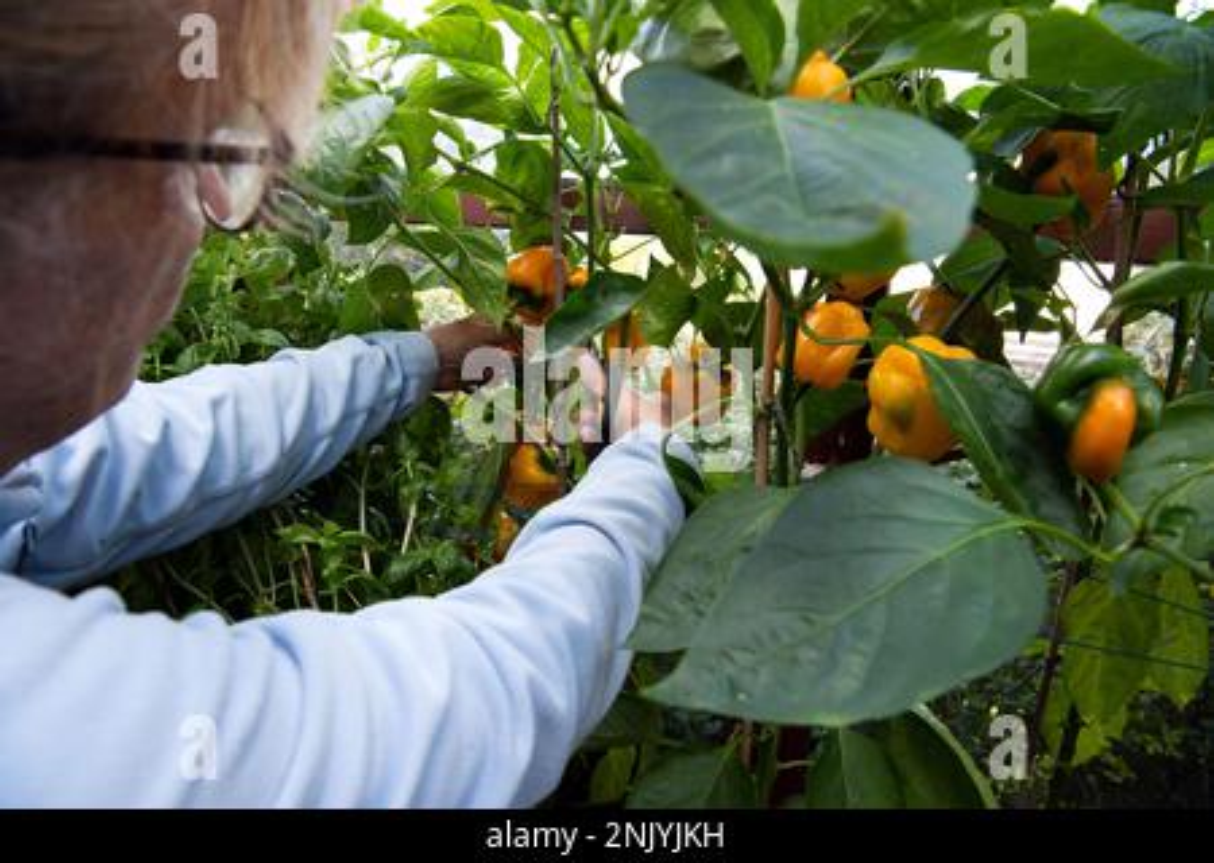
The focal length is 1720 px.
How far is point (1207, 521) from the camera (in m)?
0.984
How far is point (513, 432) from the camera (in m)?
1.440
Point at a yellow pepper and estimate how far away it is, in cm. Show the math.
Pixel: (910, 400)
Edge pixels: (910, 341), (910, 457)
Apparent size = 457 - 341 = 116 px
Actual size ≈ 7.3 cm
Distance = focal length × actual size / apparent size = 1720 × 7.3 / 116 = 108.2 cm
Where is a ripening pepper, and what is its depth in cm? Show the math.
Pixel: (1099, 405)
Edge pixels: (1083, 346), (1115, 475)
Apparent size = √((1115 - 1083)² + (475 - 346)²) = 133 px
Actual size ≈ 7.8 cm
Distance = focal length × actual size / apparent size = 1720 × 7.8 / 133 = 100.9 cm
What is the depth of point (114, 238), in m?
0.974
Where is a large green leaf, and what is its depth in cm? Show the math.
Pixel: (864, 602)
Edge pixels: (651, 691), (1021, 538)
Apparent size = √((1021 - 651)² + (691 - 538)²) = 400 px
Actual size ≈ 20.3 cm
Distance = focal length × actual size / apparent size = 1720 × 20.3 / 400 = 87.3 cm
